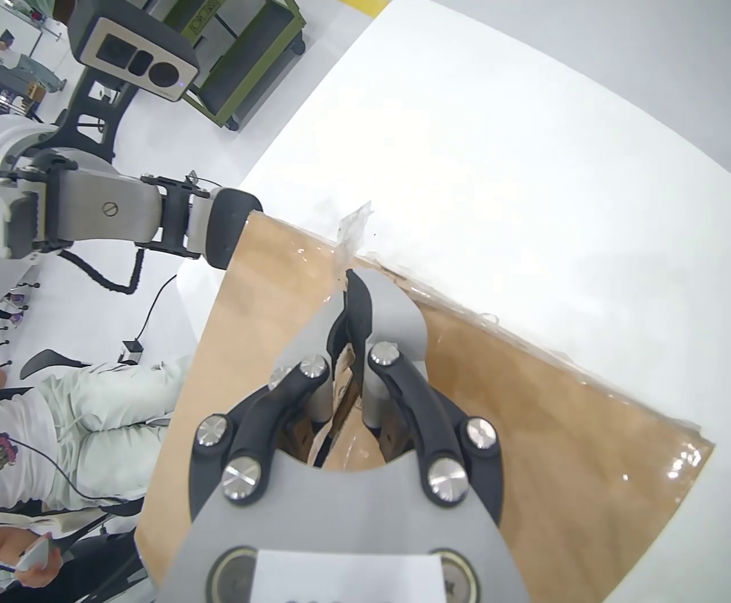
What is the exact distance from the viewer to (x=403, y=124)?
32.2 cm

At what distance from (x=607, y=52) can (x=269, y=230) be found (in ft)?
4.16

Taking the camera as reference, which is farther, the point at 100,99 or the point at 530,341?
the point at 530,341

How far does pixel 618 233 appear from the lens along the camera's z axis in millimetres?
213

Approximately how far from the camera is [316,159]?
0.38 metres

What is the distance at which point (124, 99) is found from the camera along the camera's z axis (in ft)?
0.59

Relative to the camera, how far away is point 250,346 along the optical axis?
0.17 m

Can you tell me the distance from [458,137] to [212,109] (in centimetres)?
152.3

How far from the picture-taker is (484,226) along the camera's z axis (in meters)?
0.27

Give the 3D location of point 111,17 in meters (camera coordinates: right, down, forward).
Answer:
(-0.124, -0.140, 0.121)

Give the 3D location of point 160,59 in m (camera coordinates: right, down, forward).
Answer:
(-0.116, -0.140, 0.153)

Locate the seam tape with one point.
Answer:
(354, 222)

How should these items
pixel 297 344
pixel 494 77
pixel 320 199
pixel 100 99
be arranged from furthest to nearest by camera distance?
pixel 320 199 > pixel 494 77 > pixel 100 99 > pixel 297 344

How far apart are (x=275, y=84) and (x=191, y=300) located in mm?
1424

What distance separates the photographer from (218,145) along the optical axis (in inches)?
59.49

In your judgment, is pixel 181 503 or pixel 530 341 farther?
pixel 530 341

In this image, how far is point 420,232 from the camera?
0.30m

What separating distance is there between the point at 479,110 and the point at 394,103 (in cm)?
10.5
